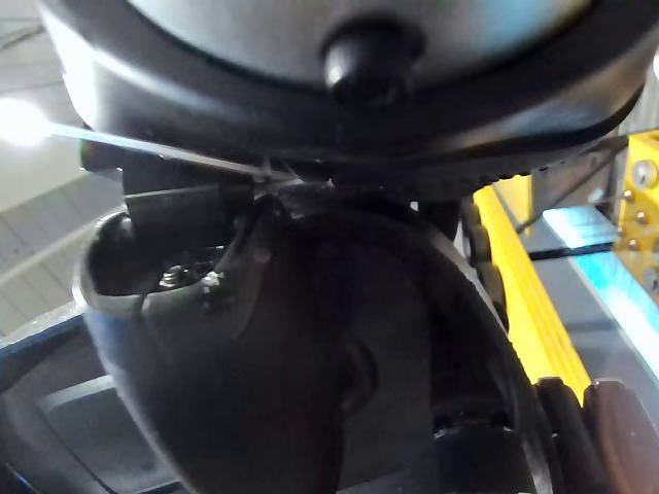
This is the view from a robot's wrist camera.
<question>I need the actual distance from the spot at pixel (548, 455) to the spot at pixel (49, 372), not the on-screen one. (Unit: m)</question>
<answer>approximately 0.145 m</answer>
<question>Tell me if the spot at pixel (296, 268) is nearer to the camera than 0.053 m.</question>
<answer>no</answer>
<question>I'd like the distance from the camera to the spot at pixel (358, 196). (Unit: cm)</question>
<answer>approximately 7.4 cm</answer>
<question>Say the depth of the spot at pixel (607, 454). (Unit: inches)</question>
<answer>approximately 3.2 in</answer>
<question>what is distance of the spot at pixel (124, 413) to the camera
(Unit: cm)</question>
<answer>approximately 10.0 cm</answer>
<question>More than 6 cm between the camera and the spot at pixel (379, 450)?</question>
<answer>yes</answer>
